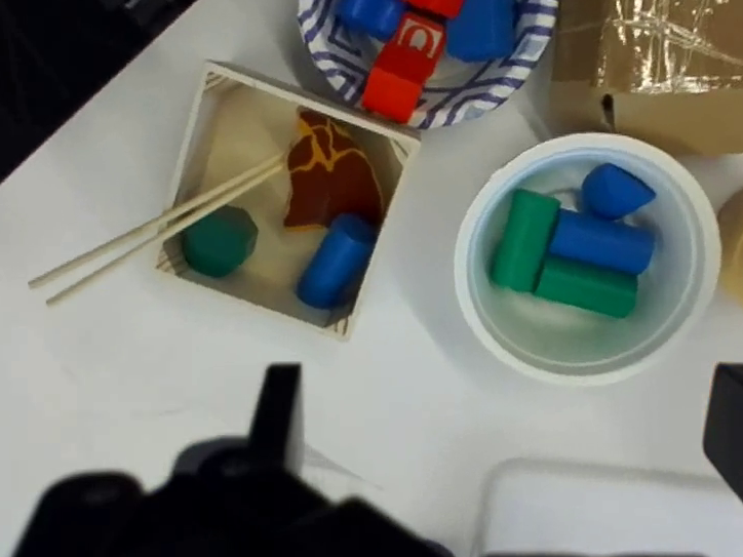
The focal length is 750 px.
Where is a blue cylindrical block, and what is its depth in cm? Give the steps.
Pixel: (336, 260)
Opposite edges: (311, 306), (362, 220)
Size in pixels = √((362 - 311)² + (306 - 220)²) = 100 px
Physical size ≈ 6.8 cm
Distance from the camera = focal length · physical size / size in pixels = 750 · 6.8 / 100 = 51.0 cm
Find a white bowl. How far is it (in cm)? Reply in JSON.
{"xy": [587, 378], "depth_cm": 47.0}
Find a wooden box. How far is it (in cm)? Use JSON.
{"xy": [242, 123], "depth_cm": 49.5}
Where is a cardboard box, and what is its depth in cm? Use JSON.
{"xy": [685, 108], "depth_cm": 43.2}
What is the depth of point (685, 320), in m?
0.47
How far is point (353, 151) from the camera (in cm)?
47.9
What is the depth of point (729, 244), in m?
0.48
